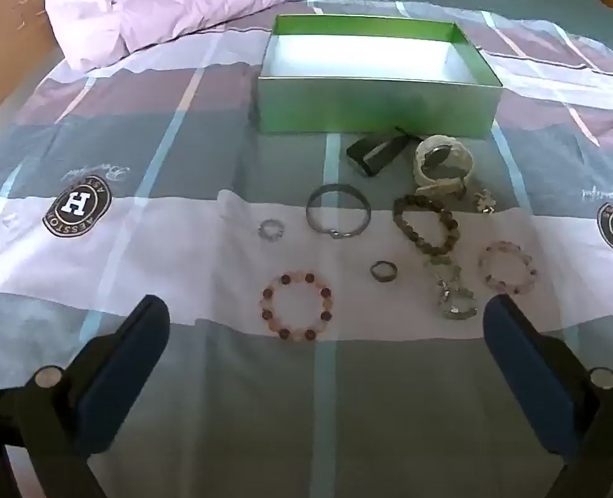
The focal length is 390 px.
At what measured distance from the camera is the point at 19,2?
1.372 ft

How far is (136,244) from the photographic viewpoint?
32.6 centimetres

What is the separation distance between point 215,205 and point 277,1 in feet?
1.835

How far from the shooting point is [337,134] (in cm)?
41.8

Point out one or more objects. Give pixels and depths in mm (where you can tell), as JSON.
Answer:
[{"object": "brown bead bracelet", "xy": [426, 222]}, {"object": "open green box", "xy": [375, 104], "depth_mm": 382}, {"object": "pink bead bracelet", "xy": [507, 268]}, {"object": "white watch", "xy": [443, 163], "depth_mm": 389}, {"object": "metal bangle", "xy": [338, 210]}, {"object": "small silver ring", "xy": [272, 229]}]

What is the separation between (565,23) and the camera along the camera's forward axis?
0.722 m

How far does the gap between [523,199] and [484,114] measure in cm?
11.1

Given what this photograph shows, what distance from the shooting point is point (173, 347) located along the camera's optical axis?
26.9 cm

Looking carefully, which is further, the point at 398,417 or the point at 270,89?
the point at 270,89

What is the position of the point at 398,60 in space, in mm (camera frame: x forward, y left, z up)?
(514, -139, 279)

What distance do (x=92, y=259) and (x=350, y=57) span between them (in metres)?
0.443

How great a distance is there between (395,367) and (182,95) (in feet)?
1.409

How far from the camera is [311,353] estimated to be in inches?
10.64

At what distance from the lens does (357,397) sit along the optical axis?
9.81 inches

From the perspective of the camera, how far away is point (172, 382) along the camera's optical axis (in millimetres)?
252

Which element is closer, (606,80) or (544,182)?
(544,182)

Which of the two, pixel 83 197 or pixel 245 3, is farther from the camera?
pixel 245 3

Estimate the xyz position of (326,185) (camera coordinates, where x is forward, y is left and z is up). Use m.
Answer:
(0.369, -0.019, 0.061)
